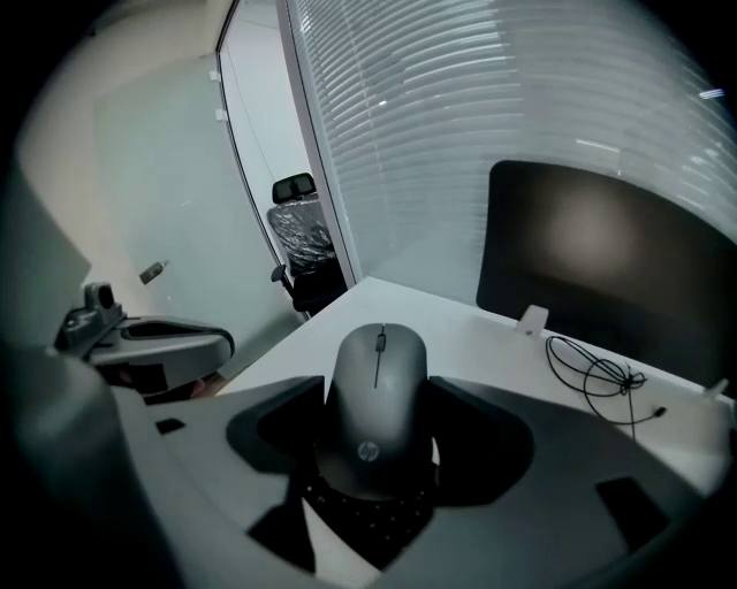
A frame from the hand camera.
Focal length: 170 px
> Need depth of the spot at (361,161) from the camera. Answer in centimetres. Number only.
33.3
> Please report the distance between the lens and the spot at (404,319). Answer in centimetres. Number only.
33.6
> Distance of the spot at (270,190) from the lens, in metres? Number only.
1.227
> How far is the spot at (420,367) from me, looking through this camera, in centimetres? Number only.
10.1
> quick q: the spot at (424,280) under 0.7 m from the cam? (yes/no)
Yes
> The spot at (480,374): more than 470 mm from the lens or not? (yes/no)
No
